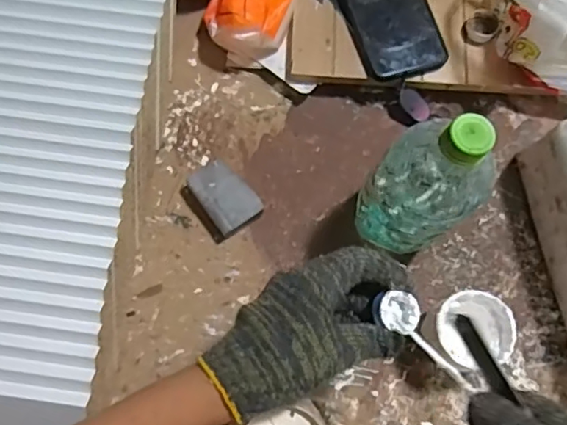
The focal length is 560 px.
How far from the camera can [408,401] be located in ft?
1.704

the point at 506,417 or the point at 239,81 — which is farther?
the point at 239,81

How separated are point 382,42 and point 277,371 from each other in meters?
0.353

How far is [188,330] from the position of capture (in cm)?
52.5

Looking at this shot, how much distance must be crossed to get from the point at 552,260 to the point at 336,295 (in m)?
0.260

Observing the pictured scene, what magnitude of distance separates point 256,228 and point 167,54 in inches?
7.72

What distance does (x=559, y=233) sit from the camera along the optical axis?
520 mm

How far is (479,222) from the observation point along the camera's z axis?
568 mm

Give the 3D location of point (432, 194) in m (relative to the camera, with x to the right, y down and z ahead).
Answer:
(0.106, -0.014, 0.412)

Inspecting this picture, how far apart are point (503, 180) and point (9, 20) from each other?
0.509 metres

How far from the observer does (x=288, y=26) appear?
0.576 metres

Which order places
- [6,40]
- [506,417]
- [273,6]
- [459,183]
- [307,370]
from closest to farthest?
[506,417], [307,370], [459,183], [6,40], [273,6]

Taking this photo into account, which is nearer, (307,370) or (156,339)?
(307,370)

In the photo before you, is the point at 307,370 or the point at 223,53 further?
the point at 223,53

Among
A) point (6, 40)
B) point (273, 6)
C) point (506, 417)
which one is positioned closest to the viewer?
point (506, 417)

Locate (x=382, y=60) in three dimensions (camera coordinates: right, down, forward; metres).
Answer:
(0.097, -0.151, 0.558)

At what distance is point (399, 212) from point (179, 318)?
22.8 cm

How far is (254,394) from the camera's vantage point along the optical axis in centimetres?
35.7

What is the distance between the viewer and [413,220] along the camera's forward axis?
439 mm

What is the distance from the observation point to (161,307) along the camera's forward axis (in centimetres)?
53.0

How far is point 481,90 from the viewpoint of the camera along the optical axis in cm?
58.1

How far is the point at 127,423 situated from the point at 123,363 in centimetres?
17.1

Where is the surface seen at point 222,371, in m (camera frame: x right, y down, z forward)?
(-0.039, 0.099, 0.357)
